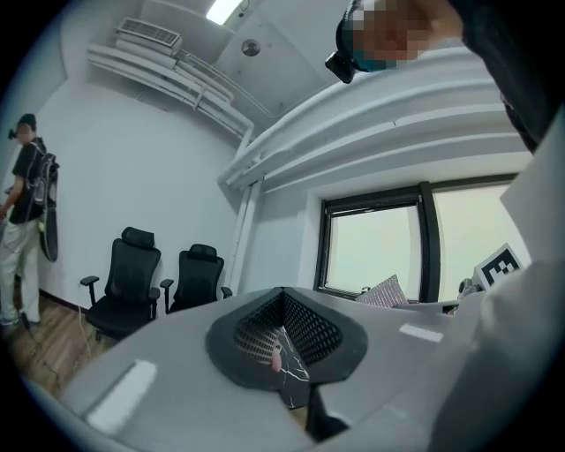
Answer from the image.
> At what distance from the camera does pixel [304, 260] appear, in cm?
approx. 106.6cm
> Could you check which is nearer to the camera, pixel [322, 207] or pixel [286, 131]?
pixel [286, 131]
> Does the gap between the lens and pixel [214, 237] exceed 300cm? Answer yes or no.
no
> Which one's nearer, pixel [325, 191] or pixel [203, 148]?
pixel [325, 191]
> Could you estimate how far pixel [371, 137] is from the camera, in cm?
approx. 75.9cm
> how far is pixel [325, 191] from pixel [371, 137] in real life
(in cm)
approx. 58.7cm
